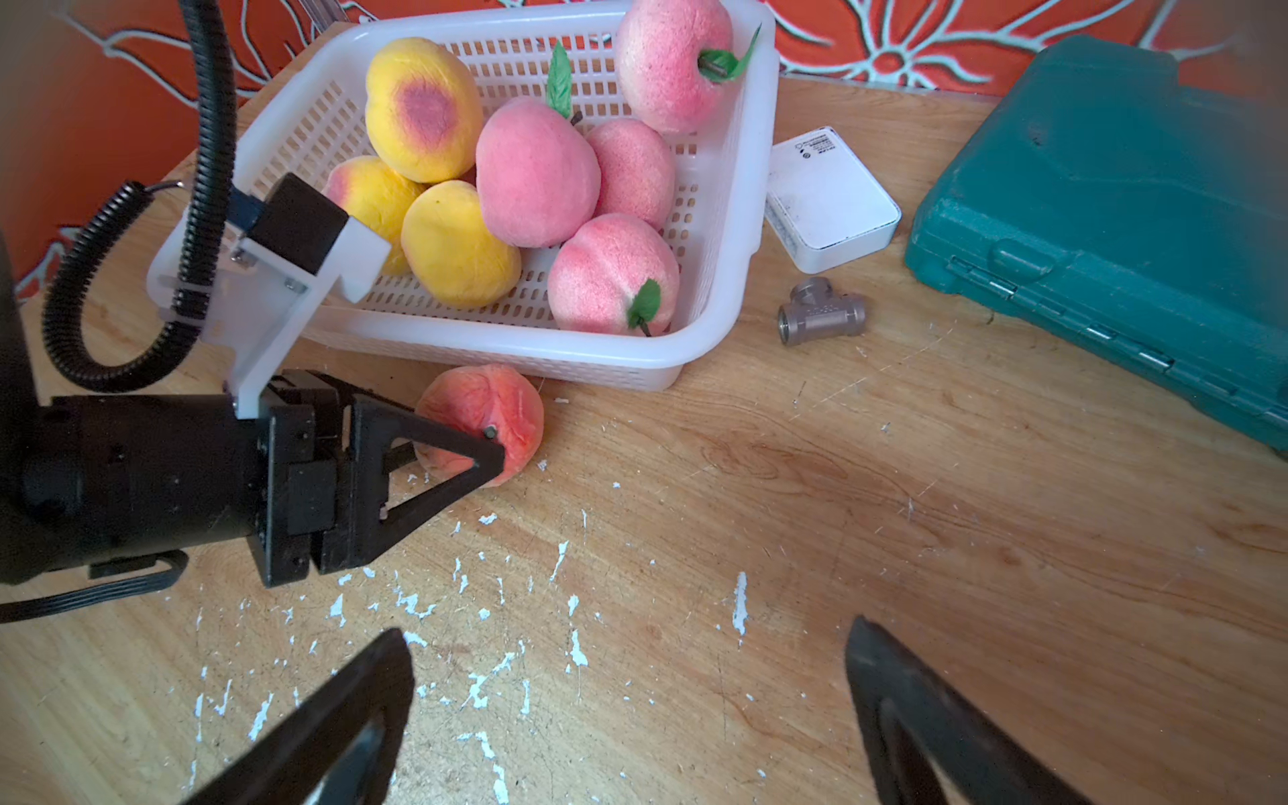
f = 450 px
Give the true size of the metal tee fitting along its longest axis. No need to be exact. 5 cm
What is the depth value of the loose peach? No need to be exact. 24 cm
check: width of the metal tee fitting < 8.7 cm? yes
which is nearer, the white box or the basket the basket
